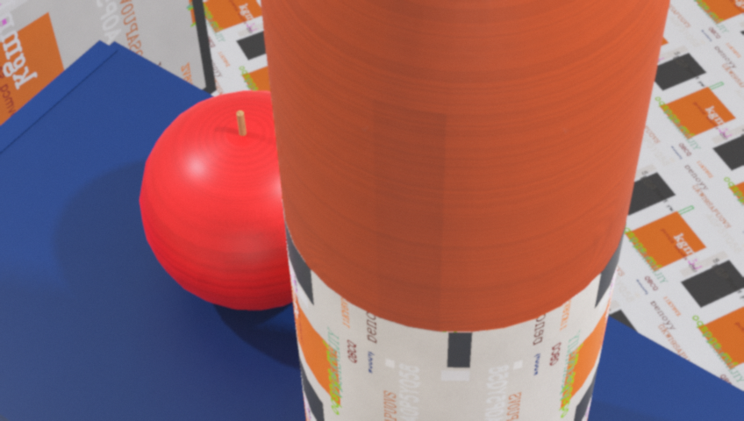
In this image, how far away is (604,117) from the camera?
294 mm

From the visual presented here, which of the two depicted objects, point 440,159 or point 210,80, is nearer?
point 440,159

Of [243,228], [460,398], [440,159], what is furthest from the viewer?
[243,228]

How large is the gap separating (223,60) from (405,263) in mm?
2030

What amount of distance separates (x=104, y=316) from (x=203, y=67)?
0.463 m

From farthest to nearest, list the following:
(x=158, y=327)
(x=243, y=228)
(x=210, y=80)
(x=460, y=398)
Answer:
(x=210, y=80)
(x=158, y=327)
(x=243, y=228)
(x=460, y=398)

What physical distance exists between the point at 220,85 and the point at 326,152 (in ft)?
6.570

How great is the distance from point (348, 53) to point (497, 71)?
0.097 ft

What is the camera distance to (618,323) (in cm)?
52.4

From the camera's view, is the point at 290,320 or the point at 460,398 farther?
the point at 290,320

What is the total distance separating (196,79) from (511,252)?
68.2 centimetres

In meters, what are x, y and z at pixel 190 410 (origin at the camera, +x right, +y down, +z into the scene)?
(-0.064, 0.070, 0.505)

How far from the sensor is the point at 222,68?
2308mm

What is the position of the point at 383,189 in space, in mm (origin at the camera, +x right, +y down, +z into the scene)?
(2, -4, 303)

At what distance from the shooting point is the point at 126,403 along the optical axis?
1.666 ft

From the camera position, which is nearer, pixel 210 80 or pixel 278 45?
pixel 278 45

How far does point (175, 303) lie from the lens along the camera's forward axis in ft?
1.750

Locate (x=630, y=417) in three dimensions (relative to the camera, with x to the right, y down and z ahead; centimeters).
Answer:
(9.0, 7.2, 50.0)

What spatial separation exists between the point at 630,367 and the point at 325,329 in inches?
7.14

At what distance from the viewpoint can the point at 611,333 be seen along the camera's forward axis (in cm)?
52.2

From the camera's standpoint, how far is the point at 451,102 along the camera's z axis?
27.7 cm

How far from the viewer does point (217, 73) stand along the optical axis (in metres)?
2.302

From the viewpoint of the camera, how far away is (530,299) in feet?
1.096
